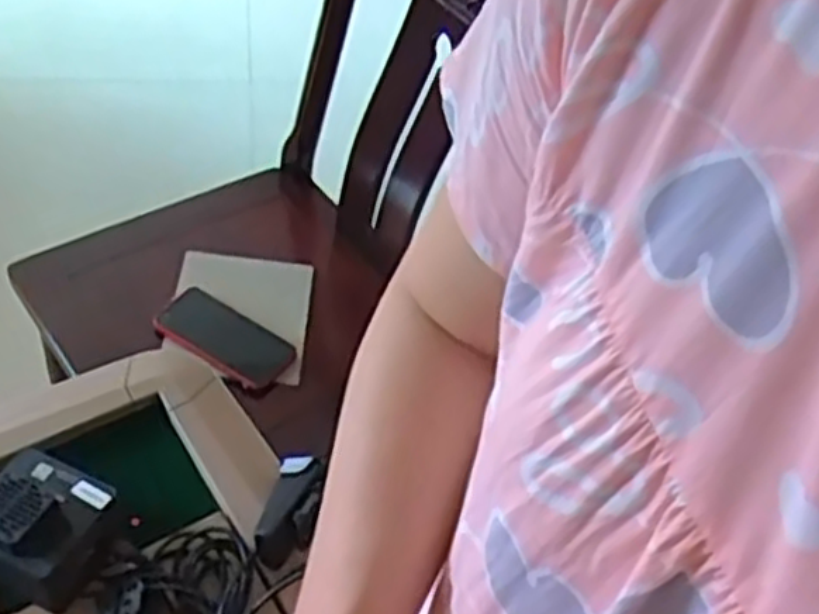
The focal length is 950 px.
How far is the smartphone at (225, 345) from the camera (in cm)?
109.9
